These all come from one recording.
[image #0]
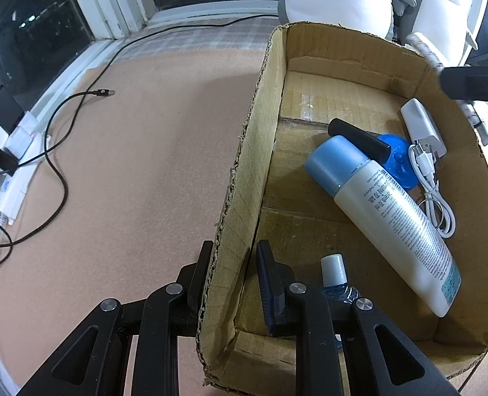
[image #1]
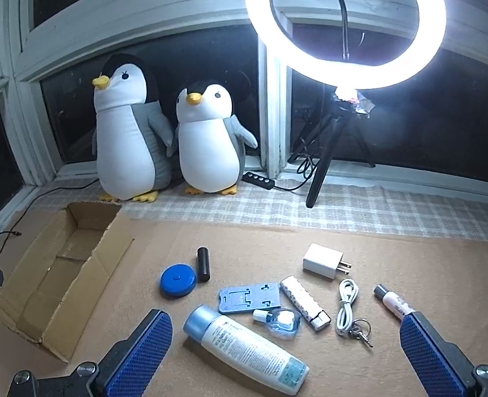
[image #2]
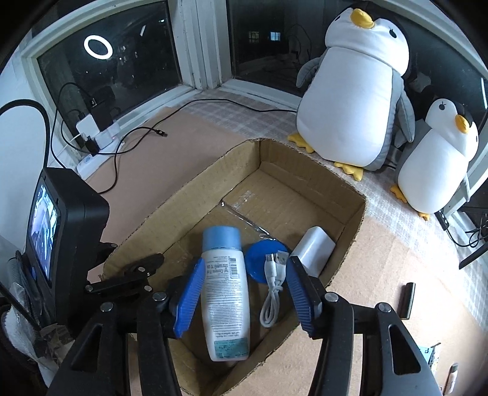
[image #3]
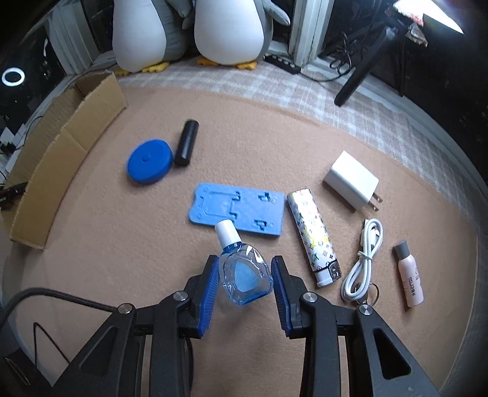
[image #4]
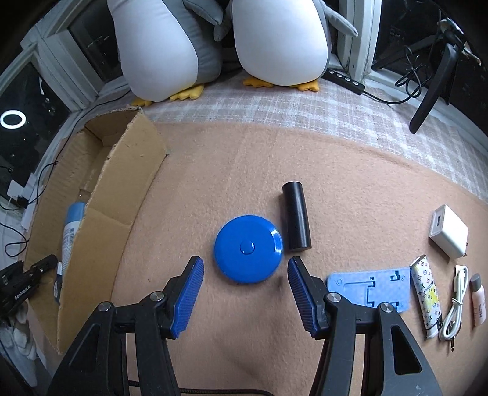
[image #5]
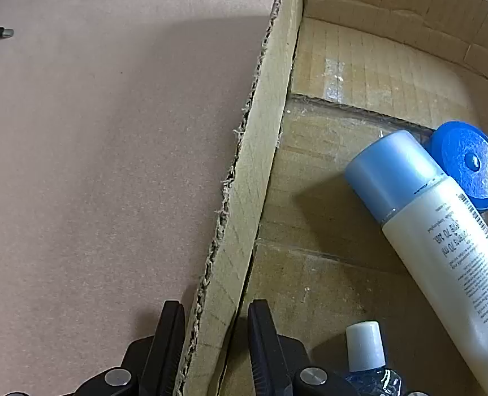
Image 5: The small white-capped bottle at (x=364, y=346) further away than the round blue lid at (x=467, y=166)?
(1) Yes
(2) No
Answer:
2
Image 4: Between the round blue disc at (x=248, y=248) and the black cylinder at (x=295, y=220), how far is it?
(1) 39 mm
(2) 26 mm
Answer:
1
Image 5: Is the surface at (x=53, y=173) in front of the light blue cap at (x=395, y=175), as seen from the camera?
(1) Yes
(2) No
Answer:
2
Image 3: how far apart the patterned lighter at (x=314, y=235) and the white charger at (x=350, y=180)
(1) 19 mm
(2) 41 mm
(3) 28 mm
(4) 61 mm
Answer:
4
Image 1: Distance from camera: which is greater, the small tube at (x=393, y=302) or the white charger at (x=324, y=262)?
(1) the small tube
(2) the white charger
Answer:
2
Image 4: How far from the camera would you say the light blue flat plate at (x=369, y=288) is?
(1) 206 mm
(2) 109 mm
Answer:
2
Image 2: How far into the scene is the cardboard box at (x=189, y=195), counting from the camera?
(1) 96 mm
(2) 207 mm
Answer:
2
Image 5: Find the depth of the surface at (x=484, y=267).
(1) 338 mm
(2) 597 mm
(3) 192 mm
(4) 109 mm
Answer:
4
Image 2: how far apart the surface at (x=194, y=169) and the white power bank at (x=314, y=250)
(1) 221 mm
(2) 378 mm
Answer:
1
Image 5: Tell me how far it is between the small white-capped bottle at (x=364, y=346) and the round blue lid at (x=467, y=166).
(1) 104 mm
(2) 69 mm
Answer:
1
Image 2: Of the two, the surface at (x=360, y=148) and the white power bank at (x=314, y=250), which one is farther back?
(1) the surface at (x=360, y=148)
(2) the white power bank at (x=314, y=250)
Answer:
1
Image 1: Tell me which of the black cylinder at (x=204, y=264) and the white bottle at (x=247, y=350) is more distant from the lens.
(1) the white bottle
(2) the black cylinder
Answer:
2
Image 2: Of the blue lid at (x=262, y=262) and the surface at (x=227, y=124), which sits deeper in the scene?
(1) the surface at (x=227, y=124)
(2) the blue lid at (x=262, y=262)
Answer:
1
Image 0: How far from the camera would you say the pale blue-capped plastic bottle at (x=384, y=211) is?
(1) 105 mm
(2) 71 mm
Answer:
1
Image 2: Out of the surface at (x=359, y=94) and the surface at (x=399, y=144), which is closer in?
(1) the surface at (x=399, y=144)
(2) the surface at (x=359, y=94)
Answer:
2
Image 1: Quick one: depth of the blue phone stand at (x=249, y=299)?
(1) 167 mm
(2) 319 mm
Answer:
2
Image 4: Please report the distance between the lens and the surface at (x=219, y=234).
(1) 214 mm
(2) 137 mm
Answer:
2
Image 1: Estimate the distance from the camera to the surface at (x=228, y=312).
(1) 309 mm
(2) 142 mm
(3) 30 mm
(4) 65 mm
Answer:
1
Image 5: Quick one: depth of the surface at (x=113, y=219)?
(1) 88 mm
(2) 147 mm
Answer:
2
